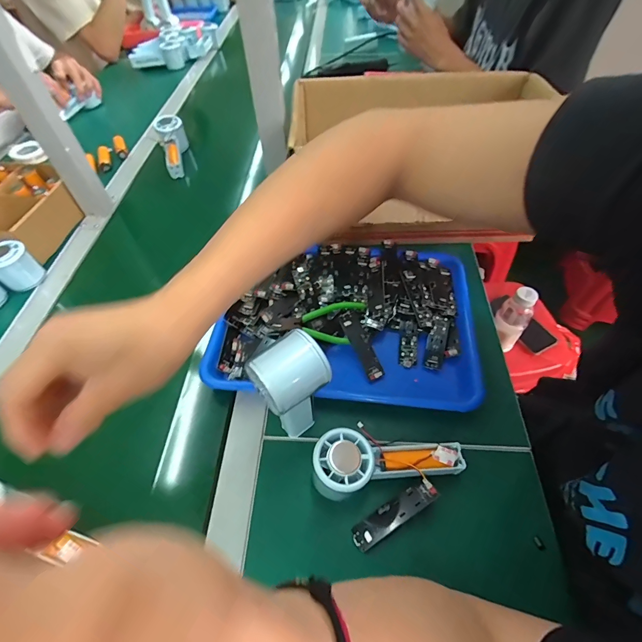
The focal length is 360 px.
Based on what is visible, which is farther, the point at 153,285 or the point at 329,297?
the point at 153,285

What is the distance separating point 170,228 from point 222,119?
0.520m

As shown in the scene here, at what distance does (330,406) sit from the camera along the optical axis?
0.410 m

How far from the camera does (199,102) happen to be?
4.705 feet

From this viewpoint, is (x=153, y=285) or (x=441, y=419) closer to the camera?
(x=441, y=419)

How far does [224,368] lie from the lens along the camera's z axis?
0.451m

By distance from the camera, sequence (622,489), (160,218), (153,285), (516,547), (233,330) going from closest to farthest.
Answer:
(622,489) → (516,547) → (233,330) → (153,285) → (160,218)

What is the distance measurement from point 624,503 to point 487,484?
13.2 centimetres

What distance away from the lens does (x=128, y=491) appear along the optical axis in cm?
38.9

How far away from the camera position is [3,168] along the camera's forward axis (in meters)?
0.647

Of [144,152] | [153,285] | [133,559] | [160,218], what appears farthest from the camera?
[160,218]

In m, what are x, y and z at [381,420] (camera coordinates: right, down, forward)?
(0.070, 0.115, 0.414)

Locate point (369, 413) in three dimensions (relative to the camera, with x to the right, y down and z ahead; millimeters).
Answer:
(56, 107, 412)

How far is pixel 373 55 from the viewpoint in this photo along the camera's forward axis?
3.594ft

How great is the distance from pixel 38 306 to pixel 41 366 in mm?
456

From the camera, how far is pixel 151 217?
131.8cm

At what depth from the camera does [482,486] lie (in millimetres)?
371

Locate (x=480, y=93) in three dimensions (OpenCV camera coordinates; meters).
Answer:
(0.270, -0.385, 0.608)

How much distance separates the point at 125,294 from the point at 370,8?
839mm

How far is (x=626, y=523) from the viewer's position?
0.851 ft

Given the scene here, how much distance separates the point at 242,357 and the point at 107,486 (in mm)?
198

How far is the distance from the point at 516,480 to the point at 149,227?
1.378m
